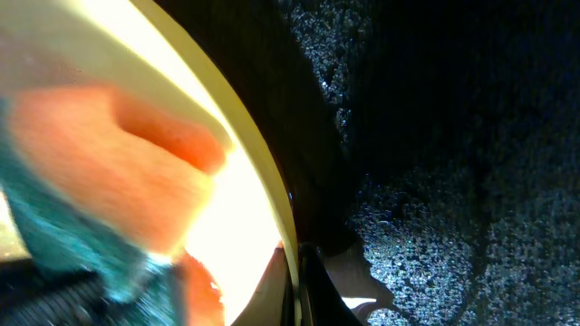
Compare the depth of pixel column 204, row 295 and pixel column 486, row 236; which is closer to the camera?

pixel column 486, row 236

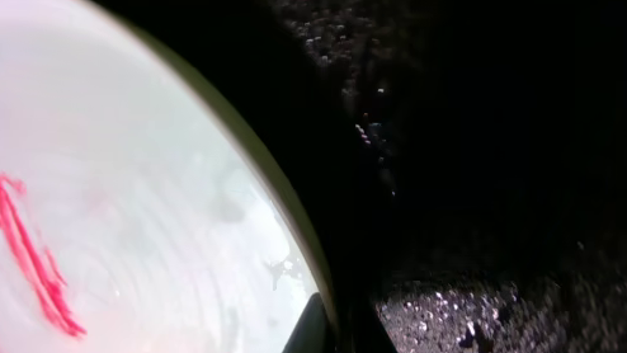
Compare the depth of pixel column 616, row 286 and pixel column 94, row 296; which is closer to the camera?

pixel column 616, row 286

